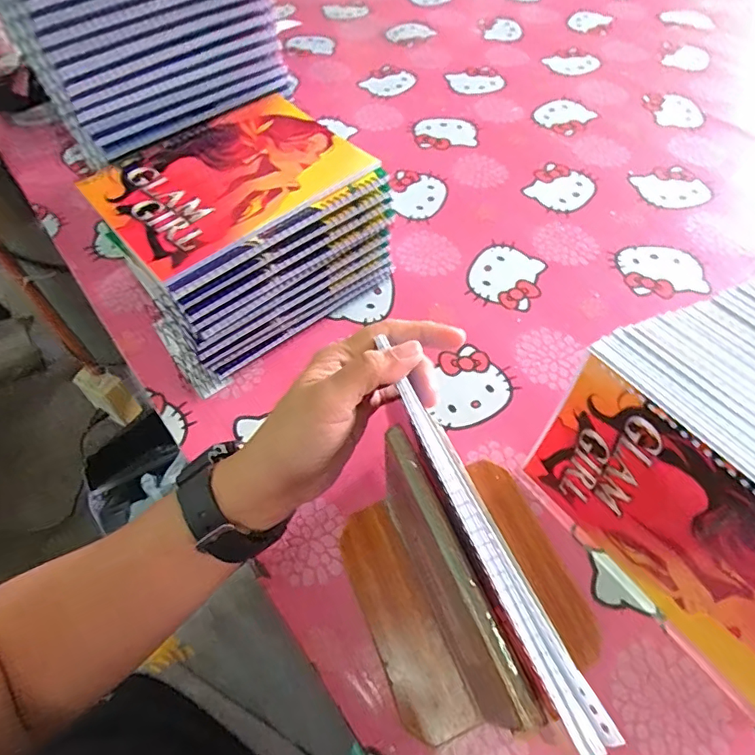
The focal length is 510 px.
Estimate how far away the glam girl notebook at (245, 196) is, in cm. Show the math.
Edges: (77, 184), (378, 161)
Physical size: about 24.9 cm
Size in the image = sqrt((378 - 77)^2 + (184 - 161)^2) = 302 px
Depth = focal length * physical size / size in the image = 510 * 24.9 / 302 = 42.0 cm
